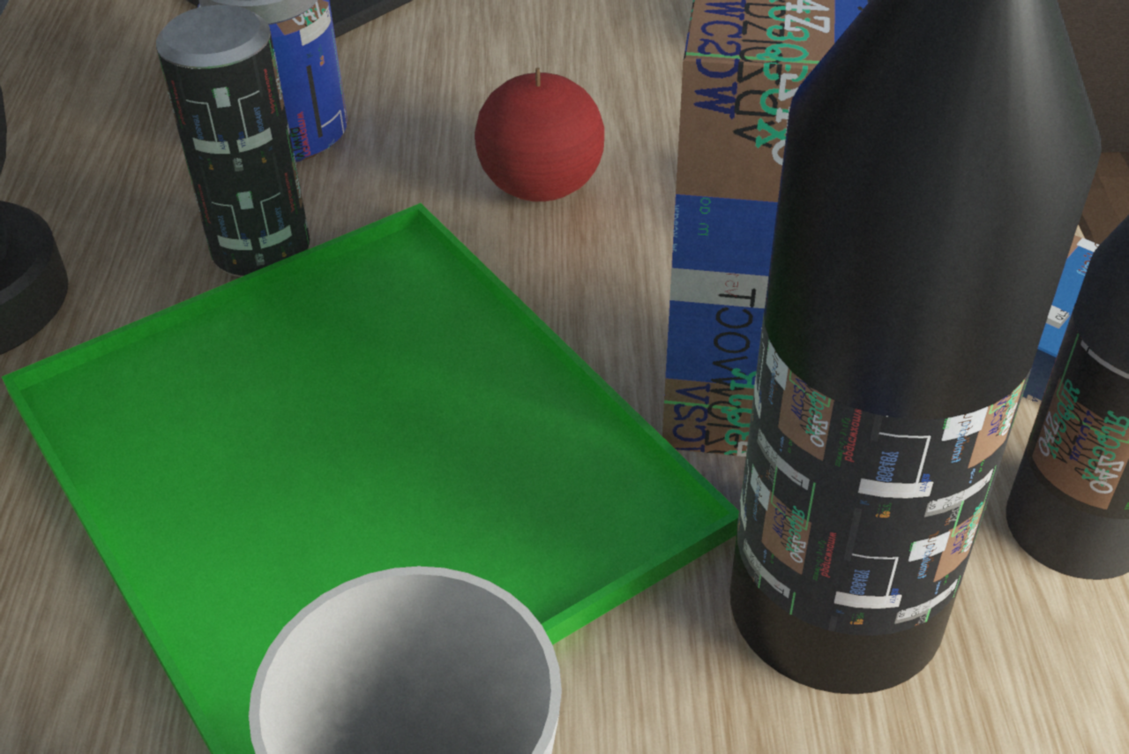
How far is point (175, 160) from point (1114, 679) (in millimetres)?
568

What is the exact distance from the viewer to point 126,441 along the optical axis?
609 mm

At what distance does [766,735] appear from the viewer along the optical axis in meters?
0.500

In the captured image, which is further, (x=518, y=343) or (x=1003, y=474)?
(x=518, y=343)

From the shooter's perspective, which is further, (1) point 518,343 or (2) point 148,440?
(1) point 518,343

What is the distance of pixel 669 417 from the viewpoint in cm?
58.9

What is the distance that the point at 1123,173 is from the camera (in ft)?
5.927

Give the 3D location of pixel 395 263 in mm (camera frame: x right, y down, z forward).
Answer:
(-90, -60, 698)

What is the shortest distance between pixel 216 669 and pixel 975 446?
11.88 inches

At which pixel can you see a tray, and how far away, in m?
[353, 455], 0.601 m

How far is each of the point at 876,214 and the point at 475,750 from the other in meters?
0.236

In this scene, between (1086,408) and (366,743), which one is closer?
(366,743)

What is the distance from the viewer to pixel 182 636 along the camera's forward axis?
532 mm

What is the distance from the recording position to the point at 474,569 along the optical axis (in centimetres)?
55.4

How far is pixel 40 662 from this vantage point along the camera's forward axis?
1.732 ft

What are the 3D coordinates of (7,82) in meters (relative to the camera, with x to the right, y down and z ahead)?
(-0.354, -0.187, 0.836)

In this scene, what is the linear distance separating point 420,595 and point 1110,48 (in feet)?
5.206

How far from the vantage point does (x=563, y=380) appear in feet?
2.078
